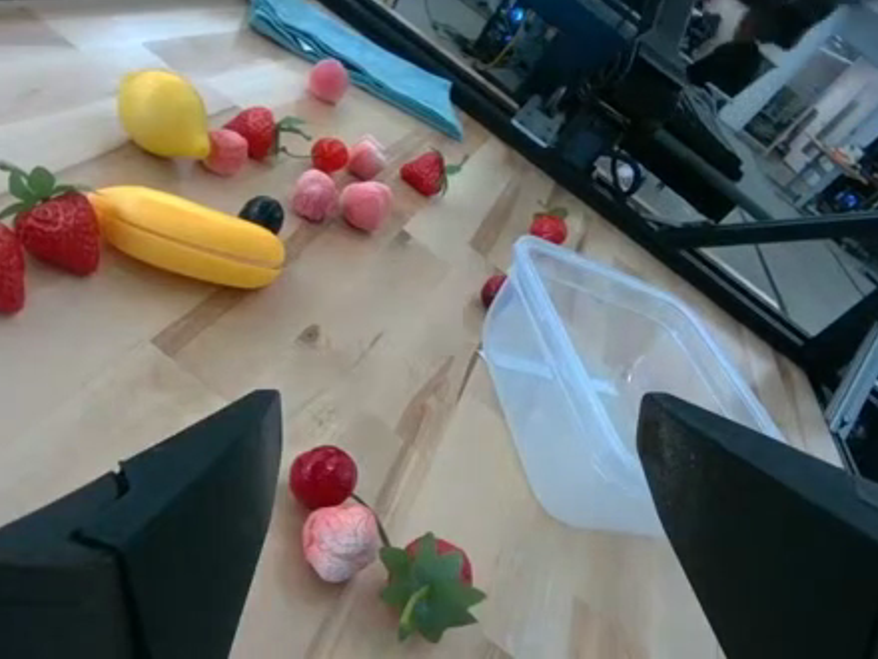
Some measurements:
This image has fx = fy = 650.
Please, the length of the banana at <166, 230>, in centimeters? 10.0cm, roughly.
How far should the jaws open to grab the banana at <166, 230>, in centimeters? 3.7cm wide.
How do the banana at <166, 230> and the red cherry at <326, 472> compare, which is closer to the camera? The red cherry sits closer.
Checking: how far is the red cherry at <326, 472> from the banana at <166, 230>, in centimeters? Around 14.8cm.
